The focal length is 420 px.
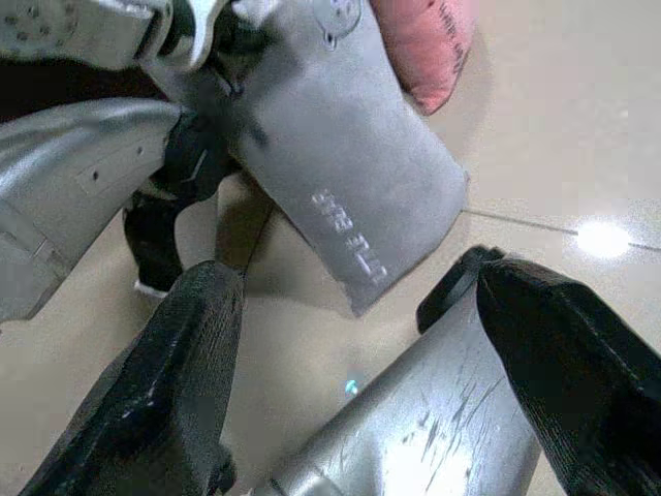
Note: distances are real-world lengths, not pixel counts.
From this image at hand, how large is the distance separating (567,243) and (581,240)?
1.9 cm

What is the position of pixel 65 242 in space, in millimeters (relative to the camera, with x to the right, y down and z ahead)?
(-187, -2, 295)

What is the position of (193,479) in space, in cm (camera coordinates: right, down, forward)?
(-2.1, 3.6, 6.5)

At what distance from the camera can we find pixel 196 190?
40.3 cm

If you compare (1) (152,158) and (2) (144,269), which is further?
(2) (144,269)

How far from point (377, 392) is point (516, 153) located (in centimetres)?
57.0

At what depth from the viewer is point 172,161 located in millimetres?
377

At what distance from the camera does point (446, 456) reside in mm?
136

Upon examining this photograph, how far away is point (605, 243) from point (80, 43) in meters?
0.607

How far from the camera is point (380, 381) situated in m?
0.155

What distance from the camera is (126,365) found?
0.062m

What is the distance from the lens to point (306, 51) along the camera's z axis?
419 mm

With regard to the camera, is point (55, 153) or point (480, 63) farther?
point (480, 63)

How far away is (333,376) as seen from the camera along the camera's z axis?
0.550 metres

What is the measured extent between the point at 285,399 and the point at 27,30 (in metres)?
0.465

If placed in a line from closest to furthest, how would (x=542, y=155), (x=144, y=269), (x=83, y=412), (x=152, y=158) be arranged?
1. (x=83, y=412)
2. (x=152, y=158)
3. (x=144, y=269)
4. (x=542, y=155)

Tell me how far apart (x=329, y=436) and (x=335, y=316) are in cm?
43.9

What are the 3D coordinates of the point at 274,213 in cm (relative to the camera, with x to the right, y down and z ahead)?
(-8.8, -5.0, 65.9)

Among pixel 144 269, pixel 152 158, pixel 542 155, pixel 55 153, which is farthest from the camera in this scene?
pixel 542 155

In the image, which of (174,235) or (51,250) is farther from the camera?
(174,235)

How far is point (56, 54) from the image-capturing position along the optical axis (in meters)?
0.255

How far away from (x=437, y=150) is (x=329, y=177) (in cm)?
16.4

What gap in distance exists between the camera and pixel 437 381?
0.151 meters
